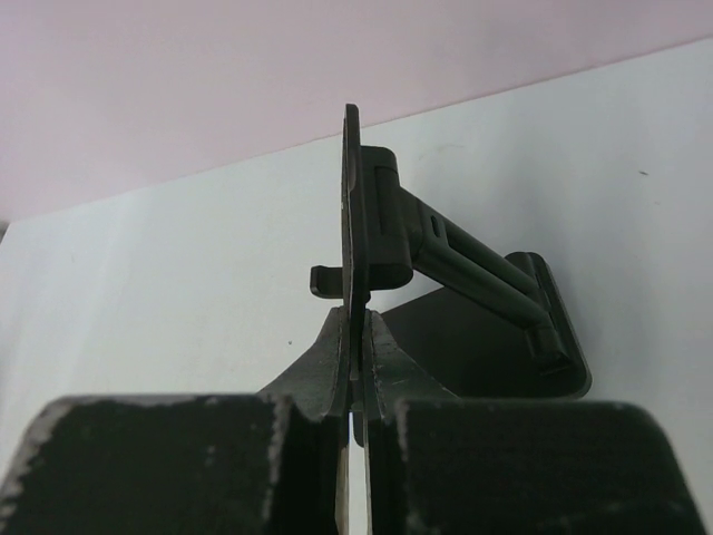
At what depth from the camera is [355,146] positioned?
0.126 metres

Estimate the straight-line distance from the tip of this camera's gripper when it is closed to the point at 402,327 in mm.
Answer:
91

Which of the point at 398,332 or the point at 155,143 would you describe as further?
the point at 155,143

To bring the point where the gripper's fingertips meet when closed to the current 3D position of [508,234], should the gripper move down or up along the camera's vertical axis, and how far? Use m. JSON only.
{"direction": "up", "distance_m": 0.036}

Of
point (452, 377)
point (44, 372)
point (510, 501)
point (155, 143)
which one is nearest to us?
point (510, 501)

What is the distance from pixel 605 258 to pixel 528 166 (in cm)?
6.6

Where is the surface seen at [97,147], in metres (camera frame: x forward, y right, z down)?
(0.398, -0.244, -0.114)

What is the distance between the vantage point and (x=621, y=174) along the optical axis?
208 mm

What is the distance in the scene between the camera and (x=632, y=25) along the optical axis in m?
0.204

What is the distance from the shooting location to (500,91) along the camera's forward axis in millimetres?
257

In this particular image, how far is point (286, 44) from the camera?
248 millimetres

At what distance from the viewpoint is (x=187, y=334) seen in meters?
0.345

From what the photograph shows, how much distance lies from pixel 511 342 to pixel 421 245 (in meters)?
0.095

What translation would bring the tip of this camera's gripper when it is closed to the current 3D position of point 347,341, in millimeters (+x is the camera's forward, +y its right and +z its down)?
(-38, -3, 1)

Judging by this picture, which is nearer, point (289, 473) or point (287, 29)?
point (289, 473)

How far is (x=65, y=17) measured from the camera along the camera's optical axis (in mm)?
255

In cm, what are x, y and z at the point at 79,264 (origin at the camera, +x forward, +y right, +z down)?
(50.0, -32.7, -0.7)

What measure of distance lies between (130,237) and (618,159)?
0.439 m

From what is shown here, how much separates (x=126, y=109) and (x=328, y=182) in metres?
0.170

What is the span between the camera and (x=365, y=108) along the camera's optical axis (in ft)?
0.950

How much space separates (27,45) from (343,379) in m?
0.337

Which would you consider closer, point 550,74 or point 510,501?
point 510,501

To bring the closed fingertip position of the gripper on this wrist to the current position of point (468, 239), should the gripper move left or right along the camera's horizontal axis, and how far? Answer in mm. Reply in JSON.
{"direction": "right", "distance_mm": 38}

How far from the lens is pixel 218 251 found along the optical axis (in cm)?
36.1

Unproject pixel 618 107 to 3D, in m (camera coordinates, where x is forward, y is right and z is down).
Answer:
(0.219, 0.131, -0.083)

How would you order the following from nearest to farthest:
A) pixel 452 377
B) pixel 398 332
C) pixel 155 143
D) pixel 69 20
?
pixel 452 377 → pixel 398 332 → pixel 69 20 → pixel 155 143

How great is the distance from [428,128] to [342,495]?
25.4 centimetres
